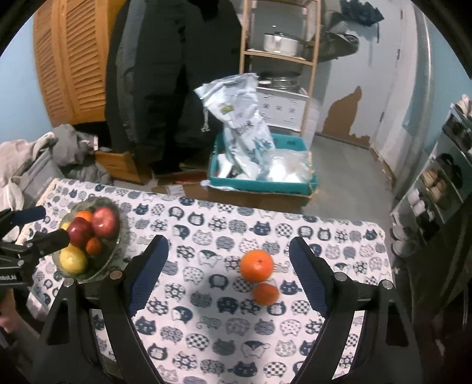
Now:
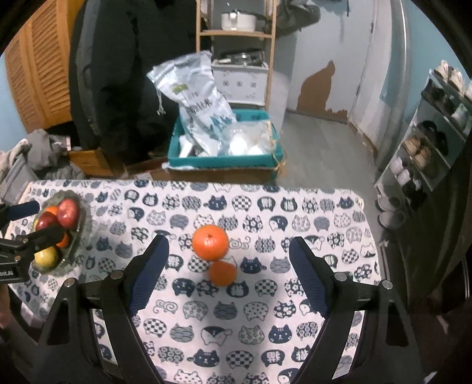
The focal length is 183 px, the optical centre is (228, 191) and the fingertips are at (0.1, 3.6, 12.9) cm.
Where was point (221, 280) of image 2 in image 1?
[263, 300]
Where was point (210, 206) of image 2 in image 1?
[255, 230]
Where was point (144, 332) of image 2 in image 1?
[185, 346]
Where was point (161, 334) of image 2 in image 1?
[204, 348]
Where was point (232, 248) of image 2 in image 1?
[274, 271]
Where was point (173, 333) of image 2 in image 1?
[215, 347]
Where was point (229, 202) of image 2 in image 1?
[272, 228]
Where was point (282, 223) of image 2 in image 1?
[317, 251]
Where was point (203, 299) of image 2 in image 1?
[245, 316]
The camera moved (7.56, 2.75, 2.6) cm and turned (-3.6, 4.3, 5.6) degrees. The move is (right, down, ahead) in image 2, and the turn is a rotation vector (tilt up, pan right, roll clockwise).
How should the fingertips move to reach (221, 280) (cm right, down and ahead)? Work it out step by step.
In image 1: (263, 300)
Lens distortion: too large to triangulate
Estimated depth: about 27.0 cm
Right of the camera: about -1.1 cm
Down from the camera: about 14.4 cm
From the fingertips = (right, down, depth) - fingertips = (-1.1, 14.4, 27.0) - (0.1, 3.6, 12.9) = (-1.2, 10.8, 14.1) cm
Is that point where the fingertips would close? no
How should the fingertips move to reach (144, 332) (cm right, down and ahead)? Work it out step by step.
In image 1: (185, 346)
Lens distortion: too large to triangulate
Estimated depth: about 21.2 cm
Right of the camera: about -14.1 cm
Down from the camera: about 23.6 cm
From the fingertips = (right, down, depth) - fingertips = (-14.1, 23.6, 21.2) - (0.1, 3.6, 12.9) = (-14.2, 20.0, 8.3) cm
Is that point where the fingertips would close? no
